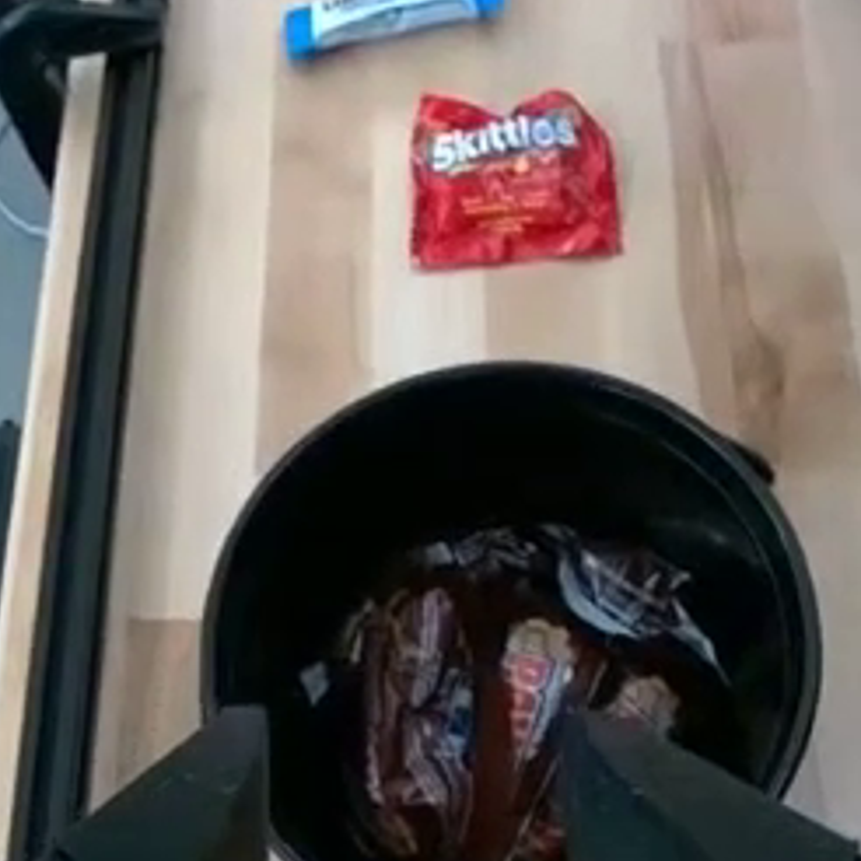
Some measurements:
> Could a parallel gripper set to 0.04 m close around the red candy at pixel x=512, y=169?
Nope
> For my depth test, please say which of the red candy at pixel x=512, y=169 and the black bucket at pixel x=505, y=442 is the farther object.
The red candy
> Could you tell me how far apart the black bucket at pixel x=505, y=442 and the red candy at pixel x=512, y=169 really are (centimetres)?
17.2 cm
